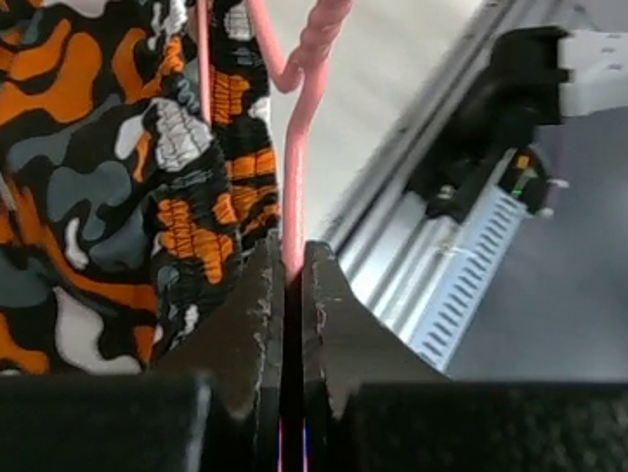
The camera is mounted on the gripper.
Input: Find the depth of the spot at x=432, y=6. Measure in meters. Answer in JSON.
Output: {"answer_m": 0.782}
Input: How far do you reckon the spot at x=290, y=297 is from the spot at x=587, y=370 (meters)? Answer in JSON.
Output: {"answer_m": 0.622}
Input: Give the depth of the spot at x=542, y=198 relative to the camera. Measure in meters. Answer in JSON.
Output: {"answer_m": 0.718}
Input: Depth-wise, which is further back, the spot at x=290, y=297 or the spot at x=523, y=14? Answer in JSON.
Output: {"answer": "spot at x=523, y=14"}
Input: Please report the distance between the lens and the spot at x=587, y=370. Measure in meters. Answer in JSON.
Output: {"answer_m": 0.663}
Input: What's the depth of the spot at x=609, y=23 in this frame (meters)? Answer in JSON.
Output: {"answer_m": 0.868}
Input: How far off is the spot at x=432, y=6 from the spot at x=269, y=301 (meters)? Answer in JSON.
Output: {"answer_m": 0.747}
